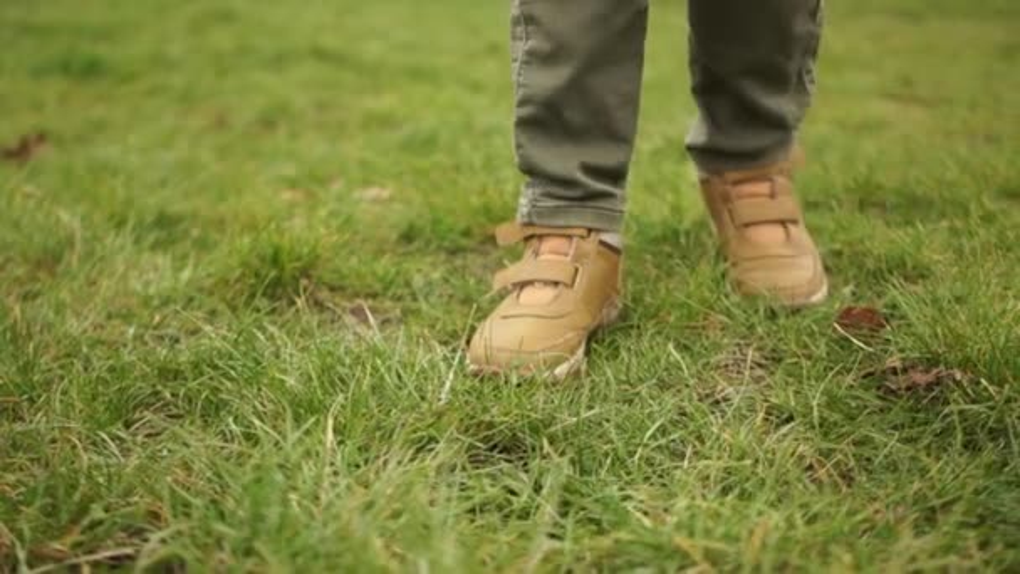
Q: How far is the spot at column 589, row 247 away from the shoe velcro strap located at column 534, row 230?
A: Estimated: 5.2 centimetres.
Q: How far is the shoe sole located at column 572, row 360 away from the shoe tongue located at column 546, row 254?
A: Estimated: 11.9 centimetres.
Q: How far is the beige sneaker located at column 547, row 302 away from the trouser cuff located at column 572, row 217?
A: Estimated: 8.5 centimetres.
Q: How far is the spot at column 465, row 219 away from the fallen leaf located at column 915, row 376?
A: Estimated: 62.0 centimetres.
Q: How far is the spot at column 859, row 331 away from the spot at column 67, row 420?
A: Estimated: 65.0 centimetres.
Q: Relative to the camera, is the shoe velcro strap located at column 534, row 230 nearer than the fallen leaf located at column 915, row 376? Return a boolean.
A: False
